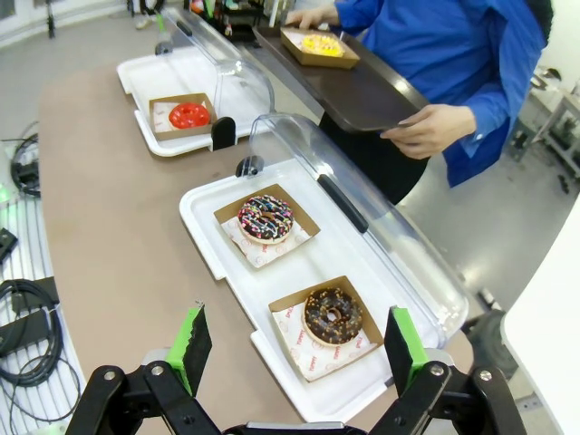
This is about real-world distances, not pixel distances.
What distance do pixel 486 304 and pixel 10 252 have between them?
2226 mm

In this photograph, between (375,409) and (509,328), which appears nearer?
(375,409)

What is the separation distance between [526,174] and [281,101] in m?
2.596

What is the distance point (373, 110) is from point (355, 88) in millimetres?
72

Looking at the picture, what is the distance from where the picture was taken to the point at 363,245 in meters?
0.607

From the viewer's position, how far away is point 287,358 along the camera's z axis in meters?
0.451

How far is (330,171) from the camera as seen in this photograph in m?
0.441

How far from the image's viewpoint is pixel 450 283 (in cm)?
38.9

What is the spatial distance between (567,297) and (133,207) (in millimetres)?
1114

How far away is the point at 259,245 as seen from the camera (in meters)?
0.546

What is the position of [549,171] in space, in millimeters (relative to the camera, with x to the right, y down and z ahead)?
(3070, -626, 3005)

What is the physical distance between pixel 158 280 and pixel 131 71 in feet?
2.176

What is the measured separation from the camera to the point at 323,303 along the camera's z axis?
488mm

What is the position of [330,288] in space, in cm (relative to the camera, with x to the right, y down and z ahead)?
(6.3, 10.1, 51.0)

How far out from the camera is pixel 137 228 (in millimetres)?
535

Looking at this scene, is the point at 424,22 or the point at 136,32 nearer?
the point at 424,22

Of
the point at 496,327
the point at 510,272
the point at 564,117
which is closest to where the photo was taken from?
the point at 496,327

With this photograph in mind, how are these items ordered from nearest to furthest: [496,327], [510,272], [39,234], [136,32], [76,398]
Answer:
[76,398] < [39,234] < [496,327] < [510,272] < [136,32]

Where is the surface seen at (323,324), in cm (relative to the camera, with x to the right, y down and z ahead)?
(4.9, 14.6, 46.3)

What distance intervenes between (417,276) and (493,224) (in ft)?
7.405

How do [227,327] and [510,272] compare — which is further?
[510,272]

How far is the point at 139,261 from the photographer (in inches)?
19.73

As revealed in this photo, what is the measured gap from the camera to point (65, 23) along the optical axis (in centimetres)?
260.9
